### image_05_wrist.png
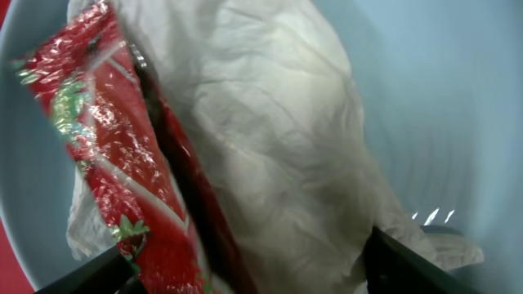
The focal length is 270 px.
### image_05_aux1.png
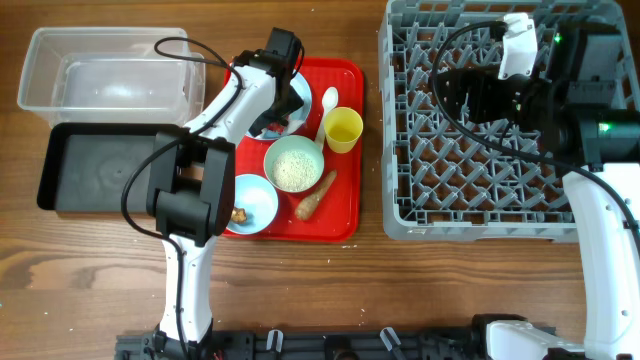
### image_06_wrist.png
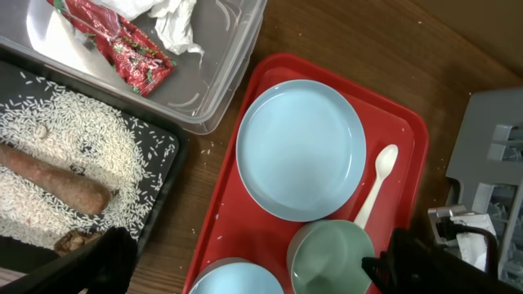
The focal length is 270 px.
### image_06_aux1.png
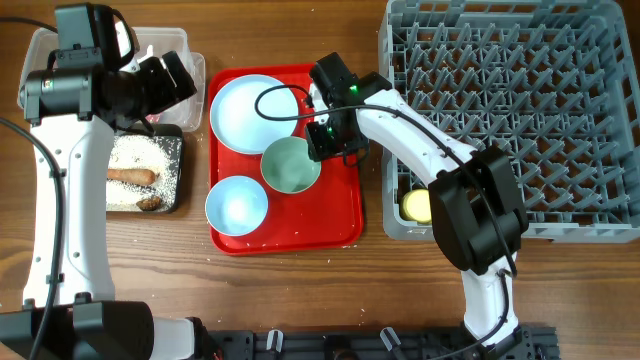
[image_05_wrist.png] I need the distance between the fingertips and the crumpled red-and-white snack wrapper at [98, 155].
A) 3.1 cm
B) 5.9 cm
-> B)
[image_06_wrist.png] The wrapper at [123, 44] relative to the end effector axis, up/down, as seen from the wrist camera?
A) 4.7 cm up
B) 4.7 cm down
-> A)
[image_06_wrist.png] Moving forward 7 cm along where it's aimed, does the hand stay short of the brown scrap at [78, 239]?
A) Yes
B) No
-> A)
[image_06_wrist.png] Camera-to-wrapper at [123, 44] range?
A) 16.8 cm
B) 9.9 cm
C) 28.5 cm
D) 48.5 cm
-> C)
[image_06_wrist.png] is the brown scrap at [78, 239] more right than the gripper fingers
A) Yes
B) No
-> B)
